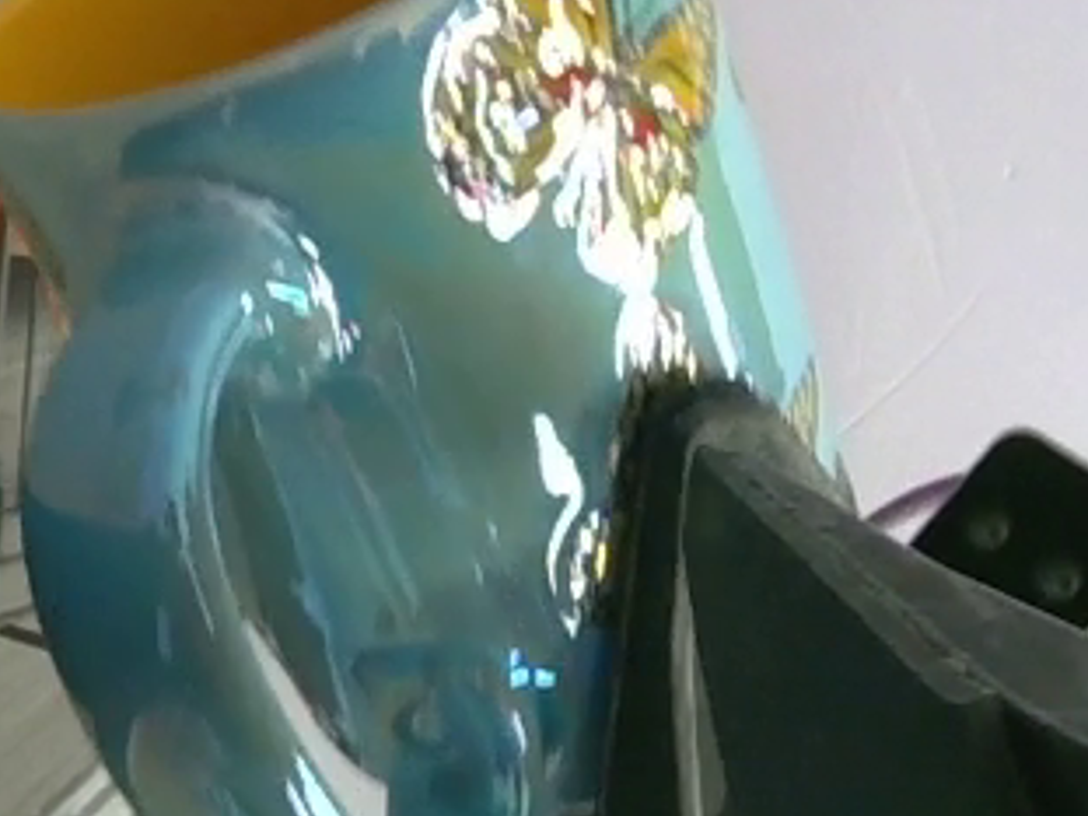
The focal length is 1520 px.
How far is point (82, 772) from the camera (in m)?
0.633
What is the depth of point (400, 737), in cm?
14.9
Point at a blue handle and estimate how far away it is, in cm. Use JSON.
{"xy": [211, 355], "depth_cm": 12.6}
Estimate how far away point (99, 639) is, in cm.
12.4
